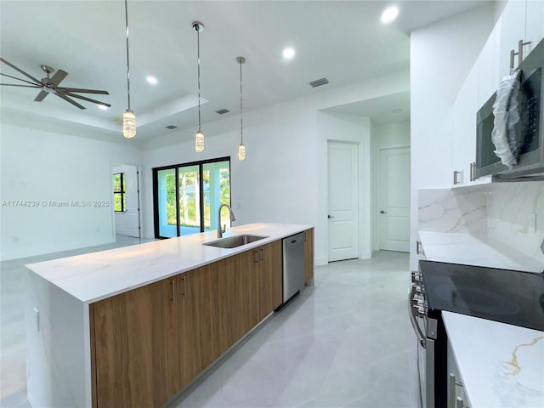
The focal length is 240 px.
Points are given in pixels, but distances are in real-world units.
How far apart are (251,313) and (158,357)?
2.97 feet

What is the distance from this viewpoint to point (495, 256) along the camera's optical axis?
157cm

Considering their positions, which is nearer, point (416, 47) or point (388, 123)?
point (416, 47)

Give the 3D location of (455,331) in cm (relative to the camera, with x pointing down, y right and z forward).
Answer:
(41, 58, 75)

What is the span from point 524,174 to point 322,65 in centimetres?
293

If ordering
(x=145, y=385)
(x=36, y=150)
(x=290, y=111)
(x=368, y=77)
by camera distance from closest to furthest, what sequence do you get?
1. (x=145, y=385)
2. (x=368, y=77)
3. (x=290, y=111)
4. (x=36, y=150)

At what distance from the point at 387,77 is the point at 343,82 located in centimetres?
63

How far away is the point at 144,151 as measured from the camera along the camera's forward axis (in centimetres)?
734

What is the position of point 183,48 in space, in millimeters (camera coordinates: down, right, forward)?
(-1869, -1064, 2844)

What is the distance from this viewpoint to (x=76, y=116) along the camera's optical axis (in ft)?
18.0

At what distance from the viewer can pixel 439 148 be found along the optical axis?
8.27ft

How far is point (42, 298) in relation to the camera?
1286 millimetres

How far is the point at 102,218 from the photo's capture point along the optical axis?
6.47 metres

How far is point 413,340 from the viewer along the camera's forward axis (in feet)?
6.86

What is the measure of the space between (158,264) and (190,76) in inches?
121

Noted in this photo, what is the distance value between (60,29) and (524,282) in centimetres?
440

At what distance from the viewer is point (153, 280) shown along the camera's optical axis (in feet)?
4.15

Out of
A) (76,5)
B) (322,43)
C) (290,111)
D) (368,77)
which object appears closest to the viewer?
(76,5)

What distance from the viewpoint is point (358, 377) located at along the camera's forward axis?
1692 millimetres

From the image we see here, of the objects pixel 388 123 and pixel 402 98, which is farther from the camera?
pixel 388 123

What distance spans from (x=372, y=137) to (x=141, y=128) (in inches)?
218

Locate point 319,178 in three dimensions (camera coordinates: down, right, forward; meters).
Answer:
(-0.45, 0.84, 4.24)

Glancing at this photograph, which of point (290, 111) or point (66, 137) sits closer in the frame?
point (290, 111)
